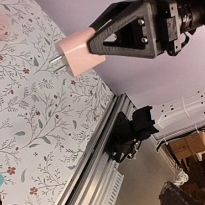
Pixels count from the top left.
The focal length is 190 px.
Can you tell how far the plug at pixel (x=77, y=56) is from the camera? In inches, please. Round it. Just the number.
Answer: 7
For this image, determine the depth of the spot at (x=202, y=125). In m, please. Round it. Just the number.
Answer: 0.75
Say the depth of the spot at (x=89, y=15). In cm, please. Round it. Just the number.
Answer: 65
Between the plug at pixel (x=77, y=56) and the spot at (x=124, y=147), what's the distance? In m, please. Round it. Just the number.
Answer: 0.48
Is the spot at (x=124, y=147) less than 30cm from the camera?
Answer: no
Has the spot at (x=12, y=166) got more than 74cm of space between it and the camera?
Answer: no
